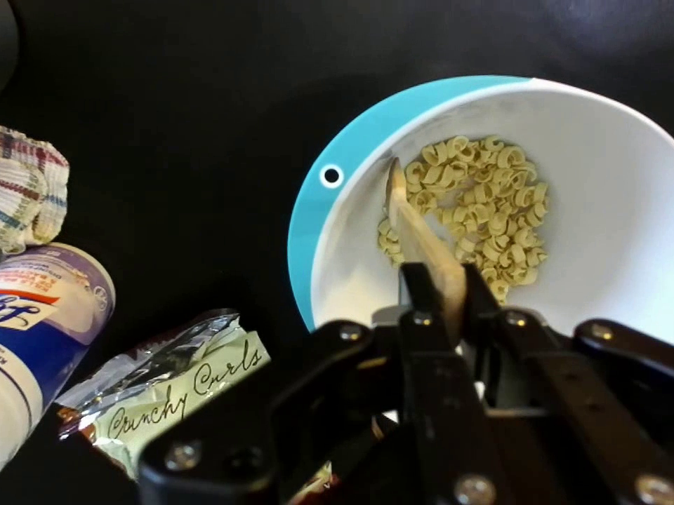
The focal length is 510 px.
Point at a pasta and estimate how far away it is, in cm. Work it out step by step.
Position in the image: (474, 184)
Endpoints: (451, 238), (535, 167)
Span in pixels = √((535 - 451)² + (238 - 167)²) = 110 px
True span ≈ 10.0 cm
Depth = focal length × true span / span in pixels = 510 × 10.0 / 110 = 46.4 cm
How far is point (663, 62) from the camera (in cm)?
46.8
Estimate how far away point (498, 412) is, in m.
0.098
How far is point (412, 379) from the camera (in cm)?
9.7
